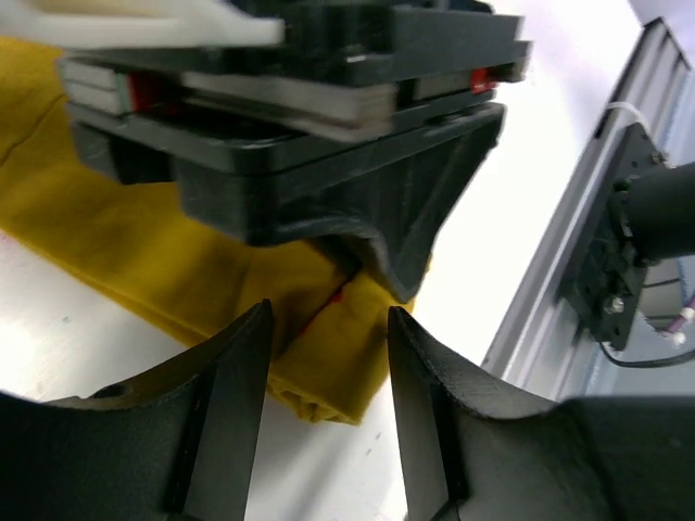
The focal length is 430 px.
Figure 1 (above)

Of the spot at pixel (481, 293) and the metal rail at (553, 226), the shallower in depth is the spot at pixel (481, 293).
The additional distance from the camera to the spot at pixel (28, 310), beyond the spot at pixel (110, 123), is 5.2 cm.
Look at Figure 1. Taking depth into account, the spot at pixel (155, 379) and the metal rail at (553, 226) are 27.3 cm apart.
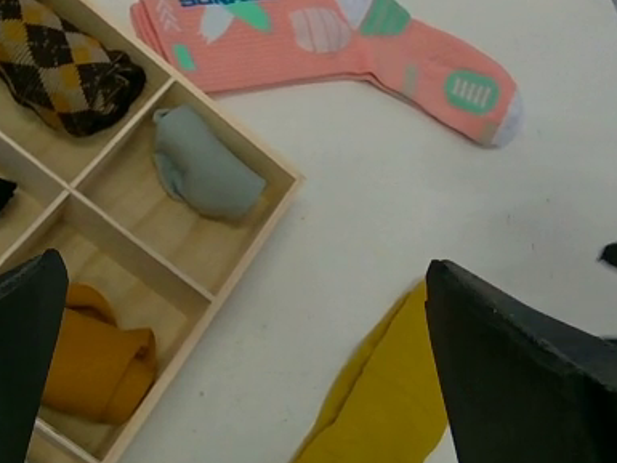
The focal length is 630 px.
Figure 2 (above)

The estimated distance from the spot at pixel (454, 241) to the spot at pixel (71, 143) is 32.2 cm.
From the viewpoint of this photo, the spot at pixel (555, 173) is 63.9 cm away.
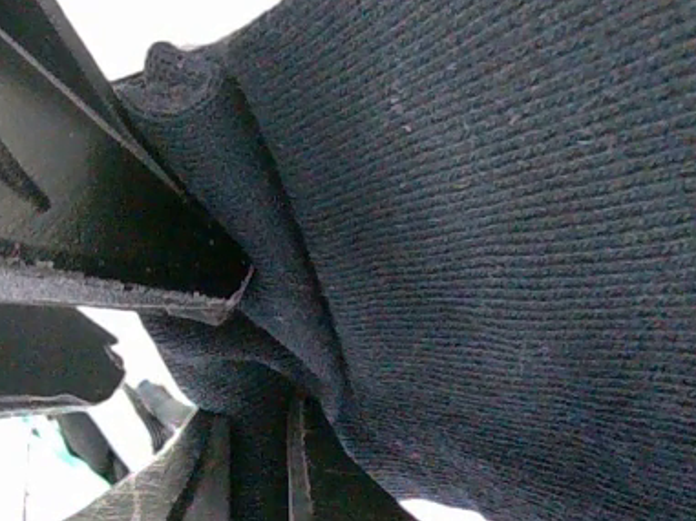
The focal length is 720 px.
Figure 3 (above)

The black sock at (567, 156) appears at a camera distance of 7.0 cm.
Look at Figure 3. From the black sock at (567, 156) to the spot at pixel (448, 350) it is 3.8 cm.
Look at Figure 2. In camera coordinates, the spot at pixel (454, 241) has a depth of 54.7 cm.
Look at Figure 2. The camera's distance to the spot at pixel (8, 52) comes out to 35.5 cm.
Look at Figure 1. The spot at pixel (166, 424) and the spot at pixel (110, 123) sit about 5.3 cm from each other.
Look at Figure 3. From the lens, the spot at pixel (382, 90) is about 8.2 cm away.
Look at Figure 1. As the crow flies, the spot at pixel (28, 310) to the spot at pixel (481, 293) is 20.2 cm.
